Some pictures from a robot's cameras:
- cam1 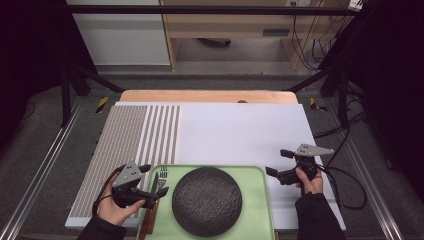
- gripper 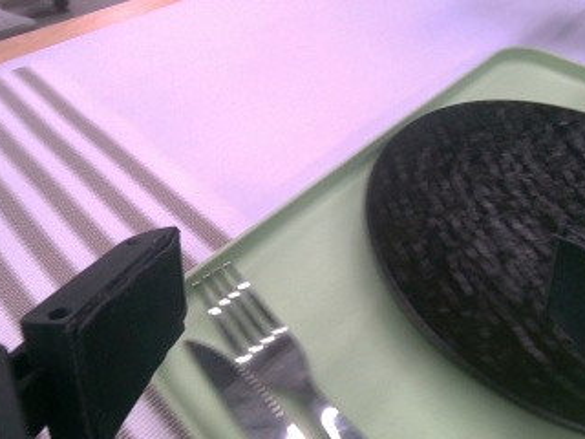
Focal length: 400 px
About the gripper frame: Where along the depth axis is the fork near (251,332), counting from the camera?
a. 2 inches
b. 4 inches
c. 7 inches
c.
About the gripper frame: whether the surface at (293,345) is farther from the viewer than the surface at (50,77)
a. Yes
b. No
b.
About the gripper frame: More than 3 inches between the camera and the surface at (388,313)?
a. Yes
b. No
a.
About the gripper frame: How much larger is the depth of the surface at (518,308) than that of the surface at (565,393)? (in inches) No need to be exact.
1 inch
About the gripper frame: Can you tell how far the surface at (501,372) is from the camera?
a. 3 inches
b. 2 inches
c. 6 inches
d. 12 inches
c.
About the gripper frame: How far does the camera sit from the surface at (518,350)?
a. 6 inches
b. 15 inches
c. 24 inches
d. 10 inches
a.
